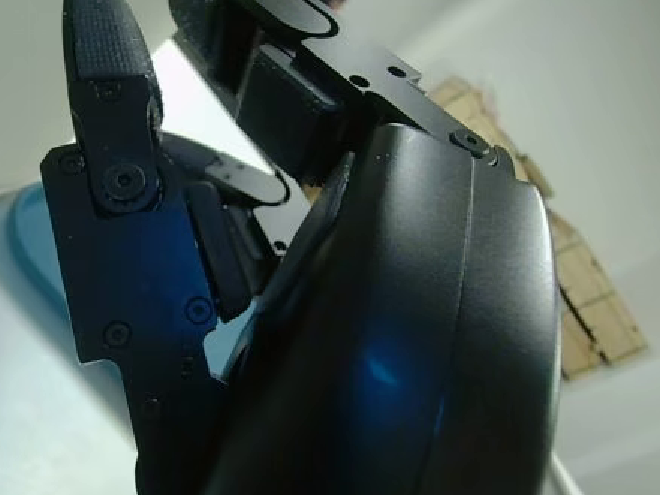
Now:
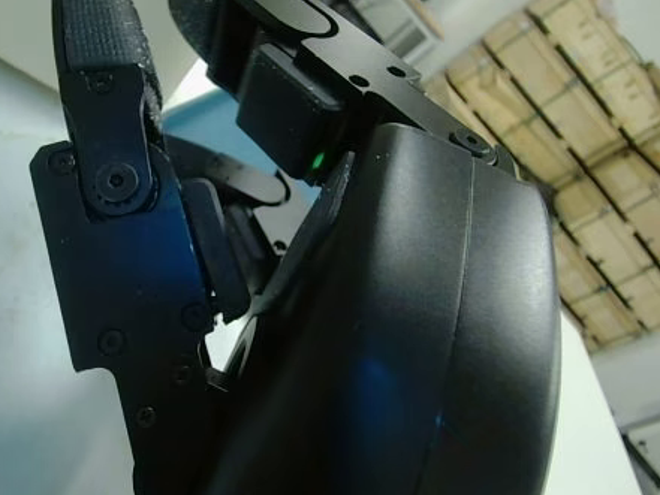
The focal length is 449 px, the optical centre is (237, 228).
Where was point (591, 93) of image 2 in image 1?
hidden
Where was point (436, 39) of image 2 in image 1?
hidden
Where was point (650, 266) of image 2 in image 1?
hidden
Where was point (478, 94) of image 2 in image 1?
hidden
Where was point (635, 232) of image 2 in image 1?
hidden
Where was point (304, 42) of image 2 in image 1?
on the gripper
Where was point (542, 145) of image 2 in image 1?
hidden
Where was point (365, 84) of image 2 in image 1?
on the gripper
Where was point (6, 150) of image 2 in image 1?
out of view
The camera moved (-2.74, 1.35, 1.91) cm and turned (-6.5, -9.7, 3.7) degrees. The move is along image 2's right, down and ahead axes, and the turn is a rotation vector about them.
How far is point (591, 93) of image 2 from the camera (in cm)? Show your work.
Same point in image 1: hidden, so can't triangulate
Depth by eye ~ 273.8 cm
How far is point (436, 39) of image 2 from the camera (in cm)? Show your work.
Same point in image 1: hidden, so can't triangulate
Depth by eye ~ 327.3 cm
